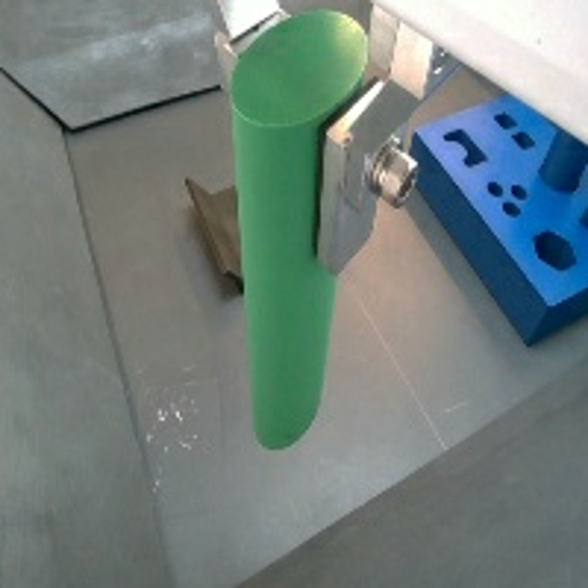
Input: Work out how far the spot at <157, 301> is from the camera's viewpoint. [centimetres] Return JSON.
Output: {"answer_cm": 48.5}
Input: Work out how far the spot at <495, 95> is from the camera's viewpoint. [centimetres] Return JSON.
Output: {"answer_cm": 70.2}
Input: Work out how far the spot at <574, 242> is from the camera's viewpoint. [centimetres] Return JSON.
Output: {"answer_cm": 48.4}
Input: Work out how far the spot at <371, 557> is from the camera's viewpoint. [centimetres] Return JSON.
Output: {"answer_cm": 32.2}
